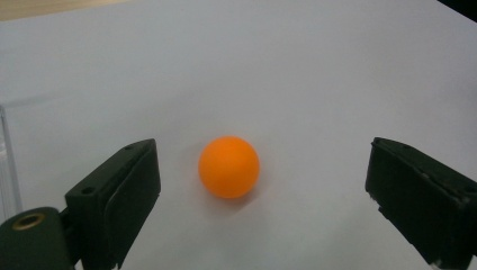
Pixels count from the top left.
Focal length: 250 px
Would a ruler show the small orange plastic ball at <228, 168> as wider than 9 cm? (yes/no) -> no
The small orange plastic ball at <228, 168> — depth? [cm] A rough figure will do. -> 15 cm
